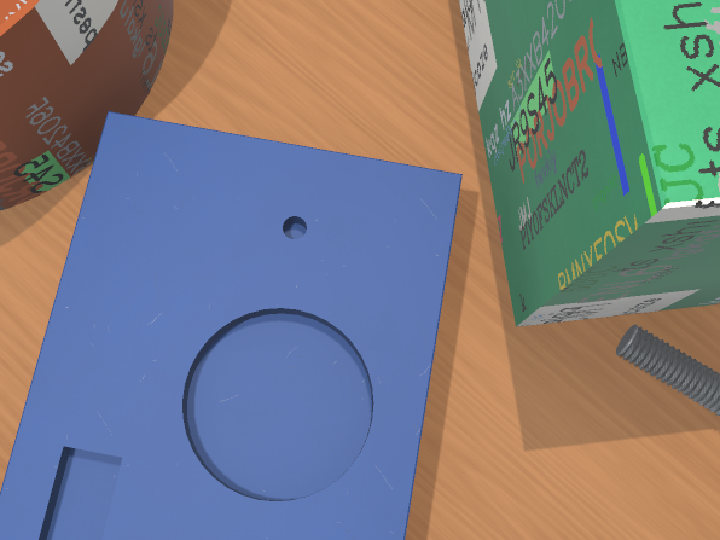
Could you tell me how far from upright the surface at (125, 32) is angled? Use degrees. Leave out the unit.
1
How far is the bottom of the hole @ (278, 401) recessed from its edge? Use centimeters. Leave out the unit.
0.8
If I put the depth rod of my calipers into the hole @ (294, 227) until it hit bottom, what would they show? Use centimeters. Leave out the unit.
0.7
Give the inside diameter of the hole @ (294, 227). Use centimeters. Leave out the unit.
0.7
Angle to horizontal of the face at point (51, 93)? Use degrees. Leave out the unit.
89
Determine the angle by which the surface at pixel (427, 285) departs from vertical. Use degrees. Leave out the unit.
90
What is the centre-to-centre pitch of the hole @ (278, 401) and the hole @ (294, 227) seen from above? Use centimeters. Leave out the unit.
5.2
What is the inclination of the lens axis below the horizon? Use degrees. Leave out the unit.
76
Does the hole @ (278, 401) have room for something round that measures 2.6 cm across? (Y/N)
Y.
